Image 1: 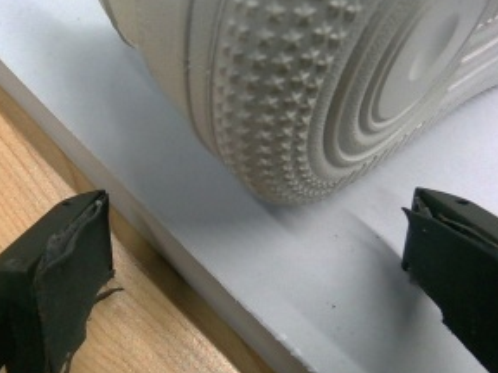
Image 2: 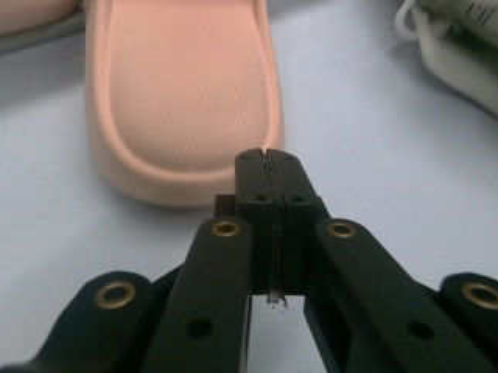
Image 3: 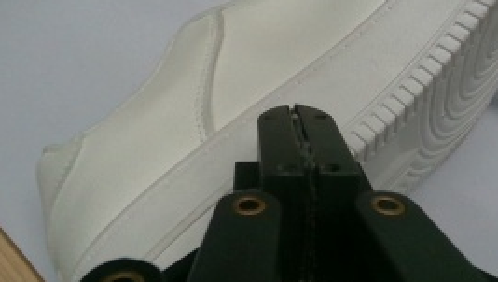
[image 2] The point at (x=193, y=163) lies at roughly 0.129 metres from the camera.
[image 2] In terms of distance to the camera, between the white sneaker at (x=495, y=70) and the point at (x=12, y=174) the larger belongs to the white sneaker at (x=495, y=70).
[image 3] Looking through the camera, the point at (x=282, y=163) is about 0.085 metres away.
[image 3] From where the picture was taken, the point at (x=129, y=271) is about 0.061 metres away.
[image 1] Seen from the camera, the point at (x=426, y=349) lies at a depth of 0.096 metres.
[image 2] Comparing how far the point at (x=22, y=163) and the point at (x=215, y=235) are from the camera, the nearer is the point at (x=215, y=235).
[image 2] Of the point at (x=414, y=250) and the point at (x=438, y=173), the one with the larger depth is the point at (x=438, y=173).
